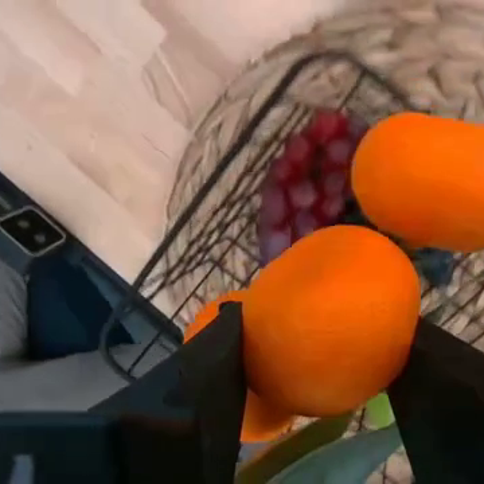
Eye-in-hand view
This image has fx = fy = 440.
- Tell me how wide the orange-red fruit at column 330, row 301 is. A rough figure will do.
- 3 centimeters.
